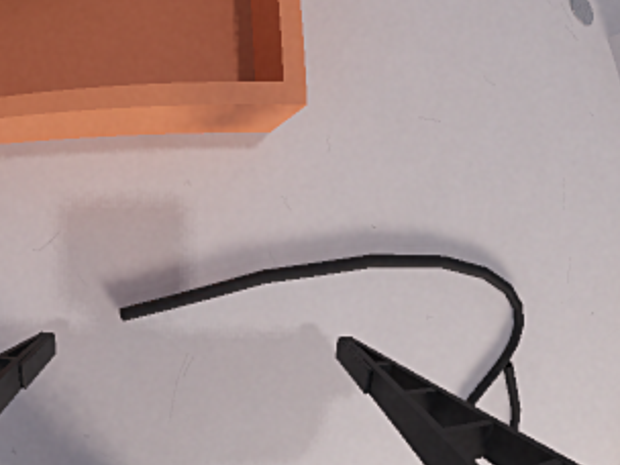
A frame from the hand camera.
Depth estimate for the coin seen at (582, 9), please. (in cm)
22.6
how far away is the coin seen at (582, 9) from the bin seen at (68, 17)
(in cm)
30.5
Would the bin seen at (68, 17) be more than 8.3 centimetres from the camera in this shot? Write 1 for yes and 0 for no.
1
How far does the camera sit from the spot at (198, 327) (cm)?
19.1
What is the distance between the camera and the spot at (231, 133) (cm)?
18.5
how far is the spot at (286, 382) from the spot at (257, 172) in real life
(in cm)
10.2
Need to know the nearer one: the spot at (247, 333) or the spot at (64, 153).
spot at (64, 153)
